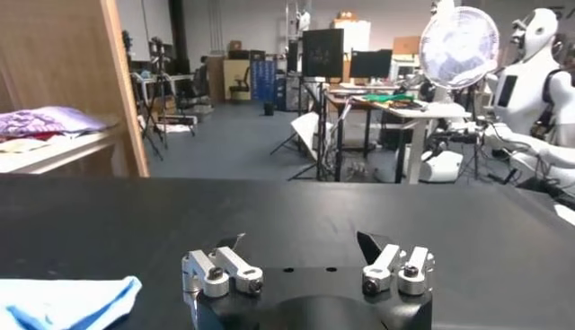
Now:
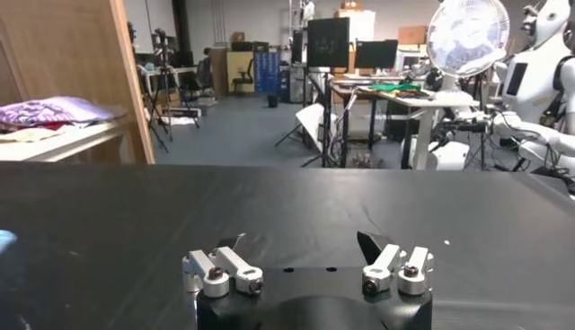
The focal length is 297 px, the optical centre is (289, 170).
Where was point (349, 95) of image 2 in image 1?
[343, 105]
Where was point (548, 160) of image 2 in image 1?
[539, 170]
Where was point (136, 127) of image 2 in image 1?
[128, 137]
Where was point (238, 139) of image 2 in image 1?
[233, 147]
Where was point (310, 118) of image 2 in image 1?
[305, 127]
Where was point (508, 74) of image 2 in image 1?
[499, 86]
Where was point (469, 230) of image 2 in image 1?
[455, 248]
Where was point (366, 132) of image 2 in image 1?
[361, 140]
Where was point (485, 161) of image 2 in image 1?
[479, 171]
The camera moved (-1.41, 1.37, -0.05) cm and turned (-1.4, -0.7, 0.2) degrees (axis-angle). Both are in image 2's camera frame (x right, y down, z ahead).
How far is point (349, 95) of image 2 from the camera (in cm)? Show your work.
In image 1: (343, 105)
Lens distortion: small
Corrected for the turn = (343, 105) rotated by (1.4, 0.7, -0.2) degrees = (347, 97)
Parallax in x = 347 - 349 = -2 px, too small to triangulate
Depth by eye ≈ 213.2 cm
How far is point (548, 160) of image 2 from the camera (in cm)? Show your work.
In image 1: (539, 170)
Lens distortion: small
Corrected for the turn = (539, 170) rotated by (1.4, 0.7, -0.2) degrees = (545, 162)
Parallax in x = 545 - 548 = -3 px, too small to triangulate
Depth by eye ≈ 138.1 cm
